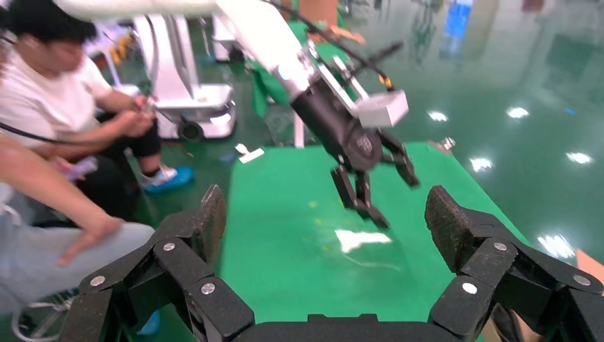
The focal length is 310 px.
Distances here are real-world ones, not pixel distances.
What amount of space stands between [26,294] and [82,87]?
80.0cm

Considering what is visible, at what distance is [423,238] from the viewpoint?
62.8 cm

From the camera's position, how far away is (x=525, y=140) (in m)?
2.118

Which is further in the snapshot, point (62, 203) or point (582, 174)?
point (582, 174)

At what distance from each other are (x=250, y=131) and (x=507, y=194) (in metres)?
1.811

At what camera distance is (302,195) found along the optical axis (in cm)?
73.3

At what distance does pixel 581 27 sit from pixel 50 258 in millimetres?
6108

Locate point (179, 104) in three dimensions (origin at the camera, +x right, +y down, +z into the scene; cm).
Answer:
(-88.6, -50.0, 220.9)

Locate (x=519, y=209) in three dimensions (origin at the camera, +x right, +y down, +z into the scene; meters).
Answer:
(1.123, 0.184, 1.605)

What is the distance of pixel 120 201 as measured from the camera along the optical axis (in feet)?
4.127

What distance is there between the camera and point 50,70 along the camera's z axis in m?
0.983

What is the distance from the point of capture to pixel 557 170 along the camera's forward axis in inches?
72.96

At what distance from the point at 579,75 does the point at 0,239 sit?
13.944 ft

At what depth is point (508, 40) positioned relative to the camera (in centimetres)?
388.3

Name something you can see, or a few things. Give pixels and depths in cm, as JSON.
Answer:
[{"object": "seated person", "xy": [64, 107], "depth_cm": 109.1}]

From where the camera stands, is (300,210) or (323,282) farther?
(300,210)

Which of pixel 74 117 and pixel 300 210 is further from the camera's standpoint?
pixel 74 117

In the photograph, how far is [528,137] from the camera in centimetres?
214.9
